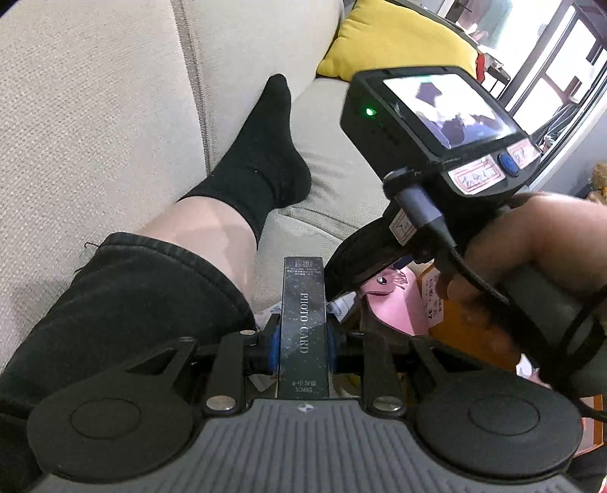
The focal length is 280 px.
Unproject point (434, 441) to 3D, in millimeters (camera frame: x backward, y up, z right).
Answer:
(-44, -38, 27)

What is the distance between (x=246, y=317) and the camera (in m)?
0.170

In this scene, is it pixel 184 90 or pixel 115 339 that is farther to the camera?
pixel 184 90

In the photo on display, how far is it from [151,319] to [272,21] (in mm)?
400

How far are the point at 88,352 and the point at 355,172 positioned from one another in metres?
0.364

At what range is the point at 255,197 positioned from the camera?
0.252m

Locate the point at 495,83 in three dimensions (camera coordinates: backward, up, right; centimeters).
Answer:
(-141.1, 126.4, 139.5)

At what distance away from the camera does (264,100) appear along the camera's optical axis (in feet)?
1.076

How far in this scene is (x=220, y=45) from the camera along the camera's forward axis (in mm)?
220

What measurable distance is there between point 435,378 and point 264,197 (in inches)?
9.15

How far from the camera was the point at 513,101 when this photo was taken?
2.111 meters

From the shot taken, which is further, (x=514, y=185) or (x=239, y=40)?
(x=239, y=40)

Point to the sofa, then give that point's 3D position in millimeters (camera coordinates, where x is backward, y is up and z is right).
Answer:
[95, 113], at (-119, 87, -126)

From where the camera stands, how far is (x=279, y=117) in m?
0.330

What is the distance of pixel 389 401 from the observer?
6.2 centimetres

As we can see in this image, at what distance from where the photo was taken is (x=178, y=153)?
21.3 cm

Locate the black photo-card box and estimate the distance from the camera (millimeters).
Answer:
[303, 325], 129 millimeters

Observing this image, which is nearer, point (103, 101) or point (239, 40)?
point (103, 101)

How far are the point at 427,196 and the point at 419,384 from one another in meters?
0.067
